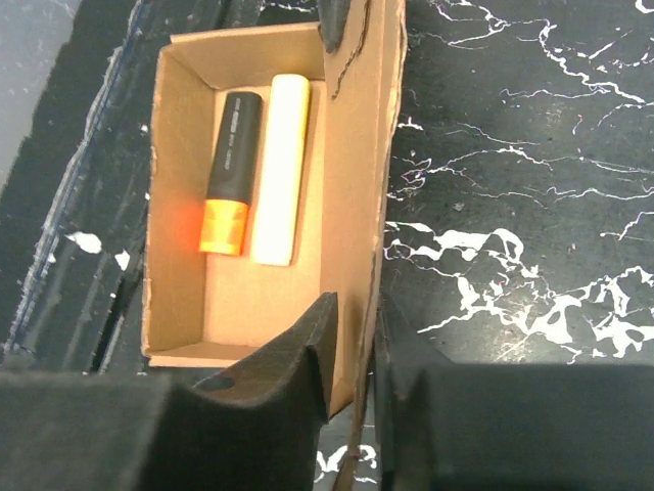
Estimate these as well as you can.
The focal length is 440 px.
Query: For a person standing where the camera is and facing the same way, which hand, right or left, is nearer to the orange cap at pixel (226,214)?
Result: left
Query: To remove the part of the cardboard at pixel (223,302) from the shot by discarding one half, left or right, which half goes?
Result: left
Query: After the wrist spins the camera 180 degrees about its viewing axis, where does the orange cap at pixel (226,214) appear, right or left?
Result: right
